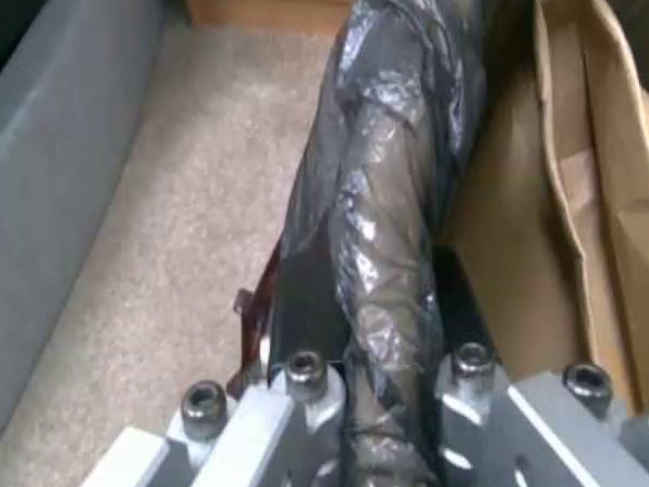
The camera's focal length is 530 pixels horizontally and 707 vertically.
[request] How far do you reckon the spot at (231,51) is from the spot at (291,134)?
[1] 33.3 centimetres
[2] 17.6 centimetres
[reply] [2]
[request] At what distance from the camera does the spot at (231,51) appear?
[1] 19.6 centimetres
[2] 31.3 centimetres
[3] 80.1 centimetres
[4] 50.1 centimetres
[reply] [3]
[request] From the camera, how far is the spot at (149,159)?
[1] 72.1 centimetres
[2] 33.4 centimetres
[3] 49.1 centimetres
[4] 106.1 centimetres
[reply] [1]
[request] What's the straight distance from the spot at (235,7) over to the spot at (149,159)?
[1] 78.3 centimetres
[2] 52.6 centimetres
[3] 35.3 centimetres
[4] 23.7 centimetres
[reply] [4]
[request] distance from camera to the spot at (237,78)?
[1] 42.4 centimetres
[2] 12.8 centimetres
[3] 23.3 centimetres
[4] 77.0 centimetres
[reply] [4]
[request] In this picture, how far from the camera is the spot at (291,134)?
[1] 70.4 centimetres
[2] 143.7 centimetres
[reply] [1]
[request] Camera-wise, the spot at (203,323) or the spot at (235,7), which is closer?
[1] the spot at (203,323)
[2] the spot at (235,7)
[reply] [1]
